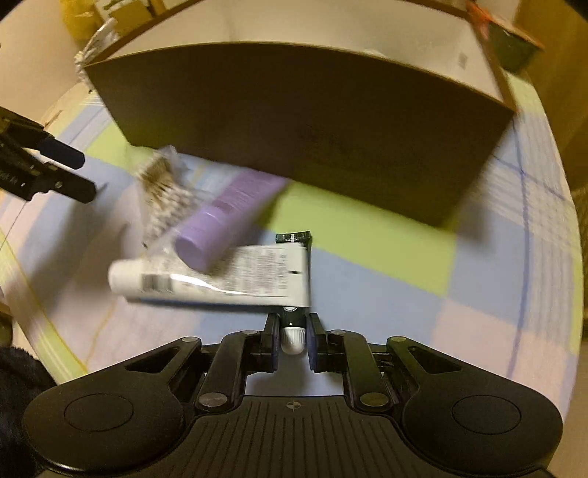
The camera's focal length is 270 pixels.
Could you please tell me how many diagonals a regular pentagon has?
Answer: A regular pentagon has five diagonals.
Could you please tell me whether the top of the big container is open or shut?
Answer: Its top is open.
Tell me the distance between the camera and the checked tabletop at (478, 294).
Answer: 17.5cm.
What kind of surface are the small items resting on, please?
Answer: They are resting on a surface with a pastel checked pattern in blue, green and pale pink.
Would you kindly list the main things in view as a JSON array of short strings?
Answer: ["brown box", "purple object", "white tube-shaped object", "small clear packet", "thin dark stick with a white end", "black gripper", "checked surface"]
